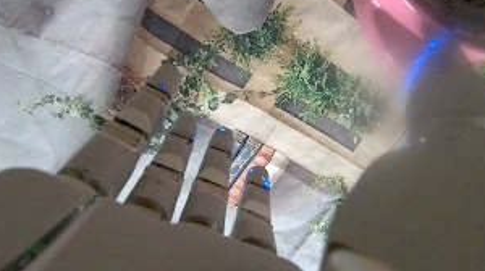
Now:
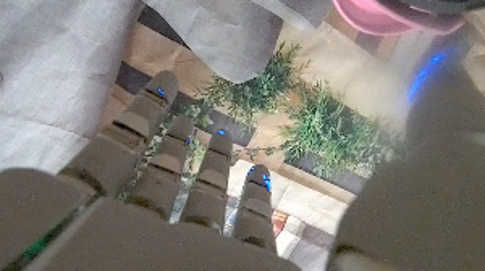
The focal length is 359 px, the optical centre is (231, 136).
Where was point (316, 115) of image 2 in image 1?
[304, 68]
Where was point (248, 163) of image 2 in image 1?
[243, 102]
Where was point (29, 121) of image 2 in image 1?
[71, 49]
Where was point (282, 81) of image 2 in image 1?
[276, 36]
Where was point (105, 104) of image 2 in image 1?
[130, 43]
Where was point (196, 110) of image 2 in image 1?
[204, 53]
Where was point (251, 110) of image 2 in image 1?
[249, 58]
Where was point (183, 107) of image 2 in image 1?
[193, 49]
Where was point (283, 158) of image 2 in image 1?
[274, 102]
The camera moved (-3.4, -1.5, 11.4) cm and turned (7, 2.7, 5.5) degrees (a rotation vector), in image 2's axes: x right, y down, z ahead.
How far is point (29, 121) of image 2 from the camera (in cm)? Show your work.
In image 1: (71, 49)
Lens distortion: small, but non-square pixels can throw off triangulation
Estimated depth ≈ 45.0 cm
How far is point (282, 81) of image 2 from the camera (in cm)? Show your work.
In image 1: (276, 36)
Lens distortion: small, but non-square pixels can throw off triangulation
Estimated depth ≈ 48.6 cm
